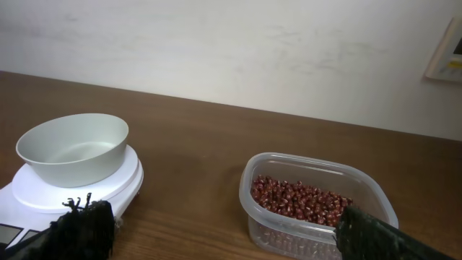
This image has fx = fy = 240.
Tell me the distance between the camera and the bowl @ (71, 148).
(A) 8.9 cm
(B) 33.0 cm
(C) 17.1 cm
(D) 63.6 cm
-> (B)
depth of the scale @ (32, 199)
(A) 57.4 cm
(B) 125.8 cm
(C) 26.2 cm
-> (C)
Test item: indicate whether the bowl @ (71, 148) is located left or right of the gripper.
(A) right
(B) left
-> (B)
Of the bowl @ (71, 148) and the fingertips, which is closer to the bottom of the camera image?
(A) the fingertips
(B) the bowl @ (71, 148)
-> (A)
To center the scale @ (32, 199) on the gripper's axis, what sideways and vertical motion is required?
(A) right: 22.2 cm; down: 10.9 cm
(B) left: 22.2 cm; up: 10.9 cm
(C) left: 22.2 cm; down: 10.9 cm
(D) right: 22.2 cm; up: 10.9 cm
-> (C)
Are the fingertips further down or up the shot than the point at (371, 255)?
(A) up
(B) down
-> (A)
